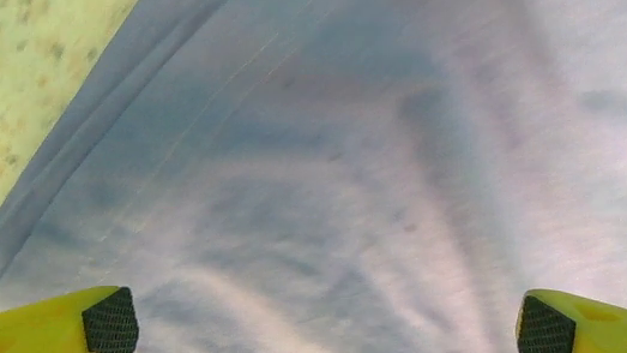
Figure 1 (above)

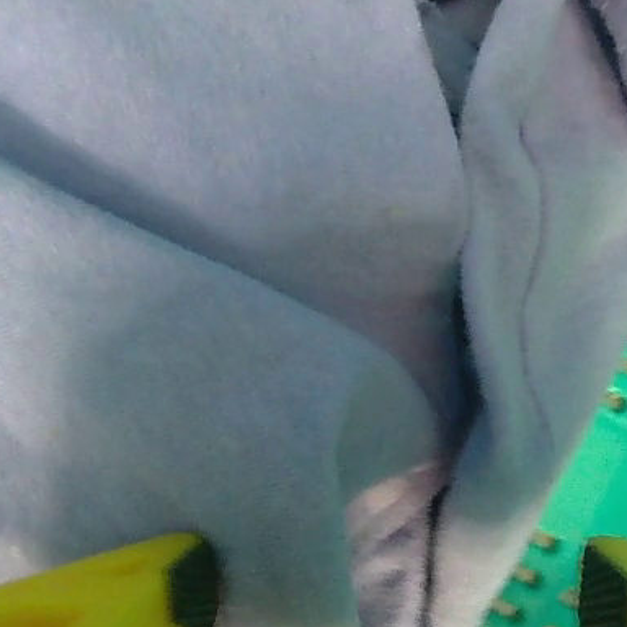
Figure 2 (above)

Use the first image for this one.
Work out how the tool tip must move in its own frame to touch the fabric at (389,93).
2.0 centimetres to the right, 1.9 centimetres up, 7.1 centimetres forward
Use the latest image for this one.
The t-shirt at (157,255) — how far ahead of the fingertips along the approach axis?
1.1 centimetres
